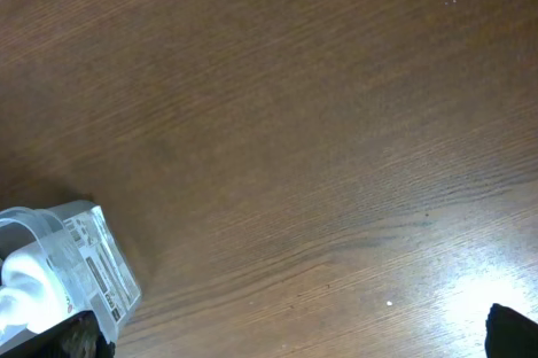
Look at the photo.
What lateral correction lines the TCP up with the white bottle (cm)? 16.7 to the left
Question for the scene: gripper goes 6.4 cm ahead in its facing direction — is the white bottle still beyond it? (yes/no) Yes
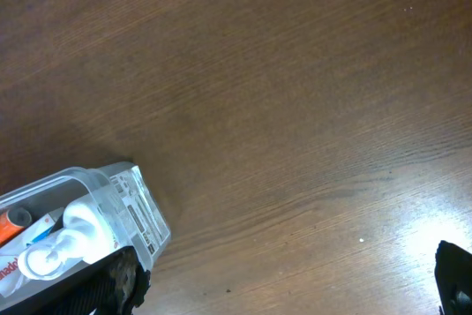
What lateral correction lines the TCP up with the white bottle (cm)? 16.7 to the left
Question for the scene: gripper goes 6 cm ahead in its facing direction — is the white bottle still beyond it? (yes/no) Yes
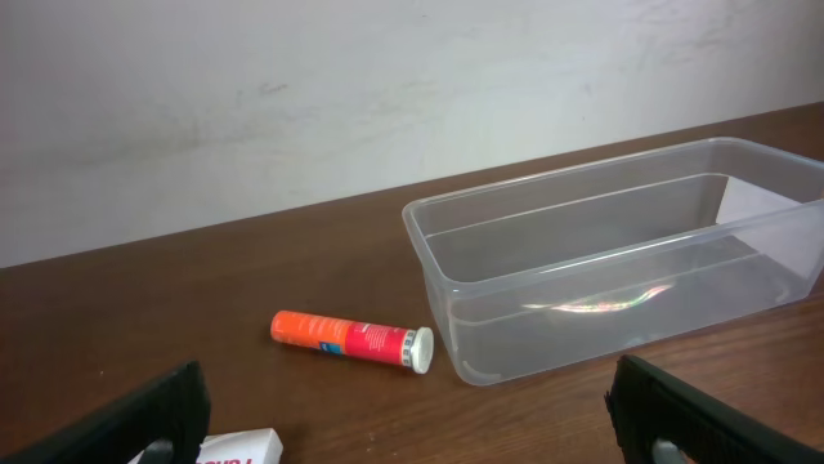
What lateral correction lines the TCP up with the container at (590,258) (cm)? 11.3 to the right
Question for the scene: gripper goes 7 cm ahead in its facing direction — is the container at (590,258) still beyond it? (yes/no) Yes
